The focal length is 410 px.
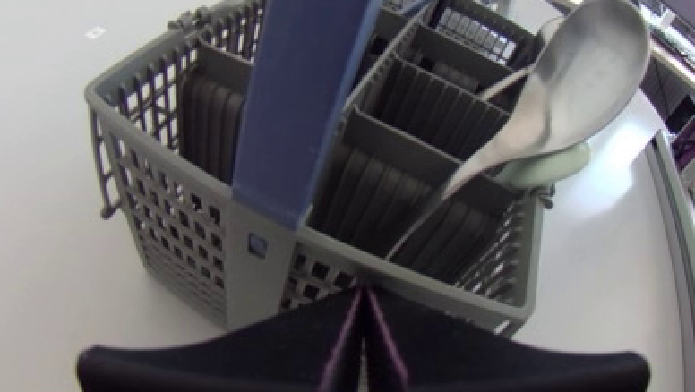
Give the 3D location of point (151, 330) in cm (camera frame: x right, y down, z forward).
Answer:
(-9.8, 6.7, 17.8)

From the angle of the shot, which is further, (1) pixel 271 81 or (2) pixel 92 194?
(2) pixel 92 194

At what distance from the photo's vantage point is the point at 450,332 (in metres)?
0.066

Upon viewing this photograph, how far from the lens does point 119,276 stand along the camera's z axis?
190mm

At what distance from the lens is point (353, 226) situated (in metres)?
0.165

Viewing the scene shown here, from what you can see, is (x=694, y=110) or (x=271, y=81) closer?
(x=271, y=81)

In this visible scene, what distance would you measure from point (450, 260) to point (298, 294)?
70mm

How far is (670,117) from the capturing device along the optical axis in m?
1.619

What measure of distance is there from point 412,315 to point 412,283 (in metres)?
0.026

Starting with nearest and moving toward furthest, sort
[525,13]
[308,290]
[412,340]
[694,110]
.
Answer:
[412,340]
[308,290]
[525,13]
[694,110]

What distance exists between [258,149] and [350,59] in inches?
1.19

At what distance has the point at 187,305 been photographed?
0.629 feet

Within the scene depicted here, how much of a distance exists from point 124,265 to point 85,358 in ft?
0.584

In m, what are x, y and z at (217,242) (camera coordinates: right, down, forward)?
(-0.045, 0.016, 0.136)

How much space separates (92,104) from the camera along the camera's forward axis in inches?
4.54

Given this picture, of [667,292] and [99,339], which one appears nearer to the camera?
[99,339]

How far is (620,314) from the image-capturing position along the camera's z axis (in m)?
0.259

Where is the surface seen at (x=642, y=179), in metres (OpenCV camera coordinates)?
(0.358, -0.017, 0.401)

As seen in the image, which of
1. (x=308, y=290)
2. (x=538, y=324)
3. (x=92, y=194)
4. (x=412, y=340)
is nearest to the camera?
(x=412, y=340)

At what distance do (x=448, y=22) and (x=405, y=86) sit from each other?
0.113m

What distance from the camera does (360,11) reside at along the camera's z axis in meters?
0.064

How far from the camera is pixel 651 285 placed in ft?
0.948

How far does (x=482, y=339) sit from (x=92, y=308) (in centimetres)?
19.4
